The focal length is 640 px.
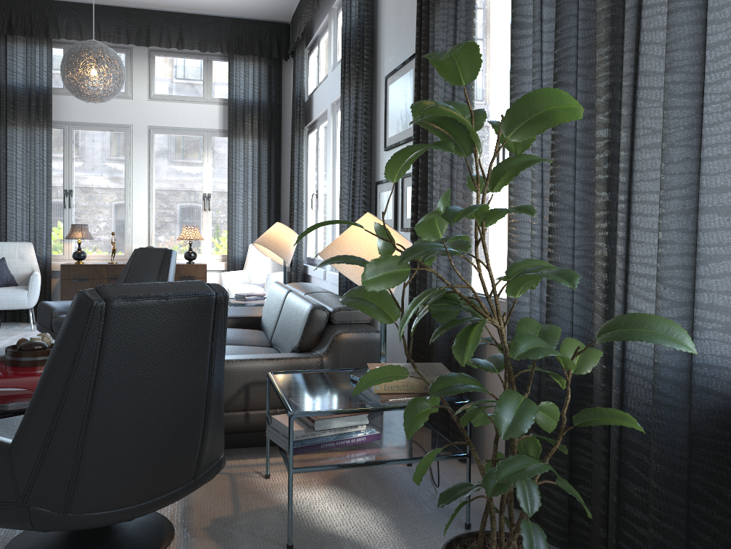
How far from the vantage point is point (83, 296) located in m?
1.45

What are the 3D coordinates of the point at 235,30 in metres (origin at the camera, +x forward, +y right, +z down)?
(6.92, -1.42, -2.66)

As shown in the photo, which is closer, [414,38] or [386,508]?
[386,508]

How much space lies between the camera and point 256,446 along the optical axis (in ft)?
9.30

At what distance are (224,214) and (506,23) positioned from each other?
510 cm

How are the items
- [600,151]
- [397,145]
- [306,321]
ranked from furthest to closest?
[397,145], [306,321], [600,151]

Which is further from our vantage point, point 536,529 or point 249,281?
point 249,281

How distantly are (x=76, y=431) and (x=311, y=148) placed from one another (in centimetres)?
562

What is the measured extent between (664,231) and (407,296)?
2.24 m

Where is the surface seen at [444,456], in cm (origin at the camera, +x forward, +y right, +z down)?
(205, 25, 57)

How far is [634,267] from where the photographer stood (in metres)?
1.59

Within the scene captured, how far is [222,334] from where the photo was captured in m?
1.69

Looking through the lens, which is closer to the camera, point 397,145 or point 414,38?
point 414,38

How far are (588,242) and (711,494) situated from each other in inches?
28.7

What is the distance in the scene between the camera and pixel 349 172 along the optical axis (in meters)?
4.42

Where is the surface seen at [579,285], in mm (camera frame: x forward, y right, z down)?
(1905, 635, 33)

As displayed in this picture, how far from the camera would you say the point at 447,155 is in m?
2.73

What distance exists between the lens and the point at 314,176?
671 centimetres

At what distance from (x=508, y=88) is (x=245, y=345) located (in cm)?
194

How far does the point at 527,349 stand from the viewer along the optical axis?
50.7 inches

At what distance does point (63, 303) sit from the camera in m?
4.60

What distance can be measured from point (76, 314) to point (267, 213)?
5808mm

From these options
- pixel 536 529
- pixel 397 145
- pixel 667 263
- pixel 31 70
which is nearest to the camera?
pixel 536 529
